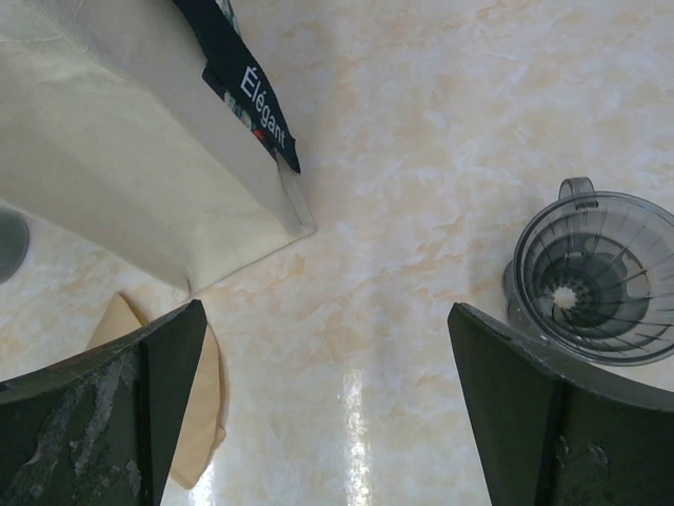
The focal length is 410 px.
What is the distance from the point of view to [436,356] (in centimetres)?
32.5

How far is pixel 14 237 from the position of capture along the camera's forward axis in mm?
443

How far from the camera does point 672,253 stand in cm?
24.5

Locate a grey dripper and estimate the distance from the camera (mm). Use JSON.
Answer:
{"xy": [590, 278], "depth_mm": 300}

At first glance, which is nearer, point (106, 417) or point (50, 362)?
point (106, 417)

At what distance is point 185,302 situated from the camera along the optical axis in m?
0.385

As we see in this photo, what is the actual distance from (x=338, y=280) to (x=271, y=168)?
11.1 cm

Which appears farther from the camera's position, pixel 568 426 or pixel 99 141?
pixel 99 141

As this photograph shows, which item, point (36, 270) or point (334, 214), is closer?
point (334, 214)

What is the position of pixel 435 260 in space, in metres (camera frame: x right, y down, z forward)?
(0.083, 0.004, 0.347)

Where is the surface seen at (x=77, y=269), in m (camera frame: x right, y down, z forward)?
(-0.270, 0.013, 0.425)

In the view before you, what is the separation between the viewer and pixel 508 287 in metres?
0.326

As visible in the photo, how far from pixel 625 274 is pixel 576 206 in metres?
0.061

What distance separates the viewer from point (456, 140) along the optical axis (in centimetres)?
37.4

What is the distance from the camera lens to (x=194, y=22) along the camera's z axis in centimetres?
23.1

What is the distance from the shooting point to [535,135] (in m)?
0.360

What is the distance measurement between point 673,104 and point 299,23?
14.43 inches

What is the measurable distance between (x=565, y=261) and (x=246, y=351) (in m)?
0.264
